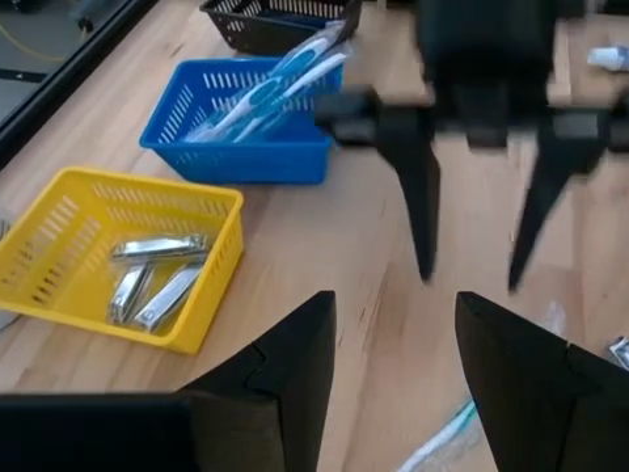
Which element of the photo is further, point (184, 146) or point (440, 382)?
point (184, 146)

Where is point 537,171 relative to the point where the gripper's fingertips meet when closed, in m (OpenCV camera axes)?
(0.081, -0.050, 0.078)

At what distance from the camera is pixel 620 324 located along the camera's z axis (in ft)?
0.865

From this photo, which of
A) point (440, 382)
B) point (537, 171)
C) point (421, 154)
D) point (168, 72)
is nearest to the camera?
point (537, 171)

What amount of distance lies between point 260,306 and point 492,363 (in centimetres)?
24.8

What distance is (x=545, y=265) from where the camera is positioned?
297mm

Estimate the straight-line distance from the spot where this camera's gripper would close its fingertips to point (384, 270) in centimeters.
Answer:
21.0

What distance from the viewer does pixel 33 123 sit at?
1.536 ft

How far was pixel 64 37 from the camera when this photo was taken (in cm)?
231.1

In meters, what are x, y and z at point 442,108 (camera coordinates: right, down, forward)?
(0.065, -0.065, 0.209)

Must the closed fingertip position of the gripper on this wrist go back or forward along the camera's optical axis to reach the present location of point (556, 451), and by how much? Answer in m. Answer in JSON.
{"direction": "back", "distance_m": 0.050}

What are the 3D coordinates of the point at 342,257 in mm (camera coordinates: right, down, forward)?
(22, 17, 328)

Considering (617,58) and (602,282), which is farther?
(617,58)

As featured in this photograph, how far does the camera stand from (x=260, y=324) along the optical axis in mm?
307

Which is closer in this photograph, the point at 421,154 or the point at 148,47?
the point at 421,154

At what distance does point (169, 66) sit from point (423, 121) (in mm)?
396

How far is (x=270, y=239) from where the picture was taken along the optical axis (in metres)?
0.348

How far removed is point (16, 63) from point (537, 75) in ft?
8.712

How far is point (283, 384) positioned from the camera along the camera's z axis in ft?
0.208

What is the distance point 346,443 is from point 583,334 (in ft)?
0.562

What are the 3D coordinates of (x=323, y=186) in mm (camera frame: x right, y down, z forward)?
(8, -43, 371)

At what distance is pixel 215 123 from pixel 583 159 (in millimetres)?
287

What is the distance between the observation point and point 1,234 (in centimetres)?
31.9

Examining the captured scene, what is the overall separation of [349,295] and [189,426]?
10.83 inches

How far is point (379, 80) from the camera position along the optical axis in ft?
1.458

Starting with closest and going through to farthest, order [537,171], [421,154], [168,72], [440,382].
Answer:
[537,171], [421,154], [440,382], [168,72]

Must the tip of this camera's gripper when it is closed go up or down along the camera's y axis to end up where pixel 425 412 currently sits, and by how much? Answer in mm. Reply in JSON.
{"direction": "down", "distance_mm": 89}
